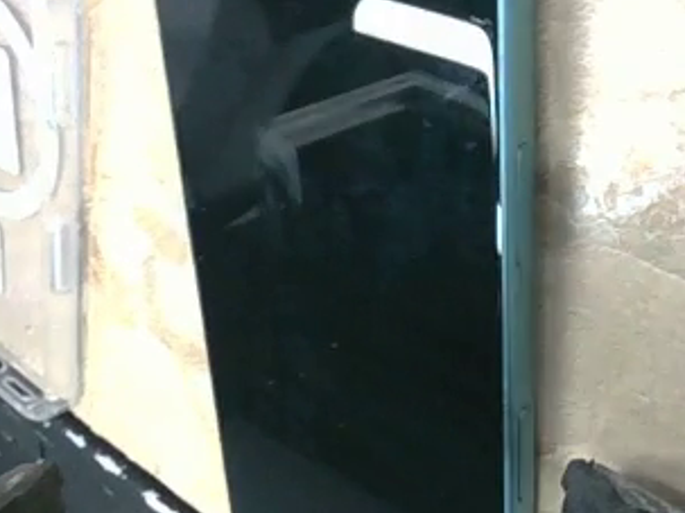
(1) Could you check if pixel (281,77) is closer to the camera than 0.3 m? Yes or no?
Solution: Yes.
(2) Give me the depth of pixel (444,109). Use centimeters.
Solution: 14.4 cm.
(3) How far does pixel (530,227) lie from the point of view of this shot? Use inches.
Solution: 5.8 in.
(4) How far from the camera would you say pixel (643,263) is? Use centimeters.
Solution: 13.9 cm.
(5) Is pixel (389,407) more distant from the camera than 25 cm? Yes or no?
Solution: No.
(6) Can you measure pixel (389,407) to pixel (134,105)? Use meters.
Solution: 0.084 m.
